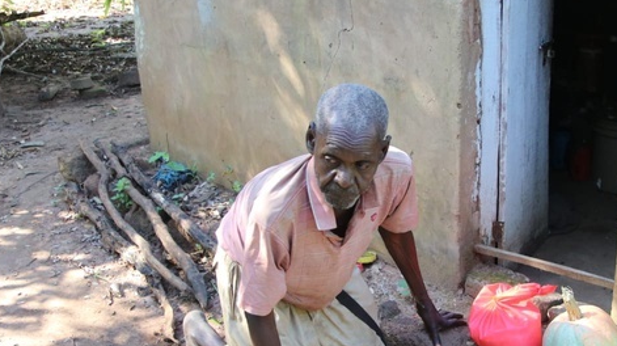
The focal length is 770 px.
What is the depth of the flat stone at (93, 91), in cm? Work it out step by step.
Endpoints: (78, 95), (108, 90)
Actual size ≈ 33.2 cm
Size in the image = √((108 − 78)² + (95 − 90)²) = 30 px
Depth = focal length × actual size / size in the image = 770 × 33.2 / 30 = 852.1 cm
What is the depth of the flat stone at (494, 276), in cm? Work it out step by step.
Endpoints: (464, 292), (524, 274)
Actual size ≈ 32.3 cm
Size in the image = √((524 − 464)² + (292 − 274)²) = 63 px
Depth = focal length × actual size / size in the image = 770 × 32.3 / 63 = 394.8 cm
